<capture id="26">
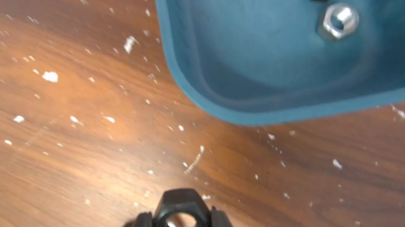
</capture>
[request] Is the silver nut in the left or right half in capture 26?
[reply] Right.
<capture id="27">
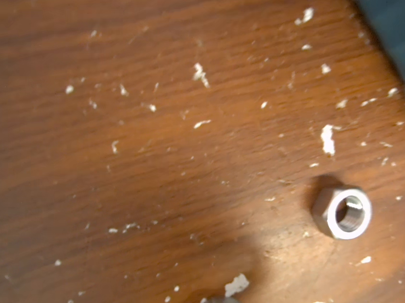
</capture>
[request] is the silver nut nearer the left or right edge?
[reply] Right.
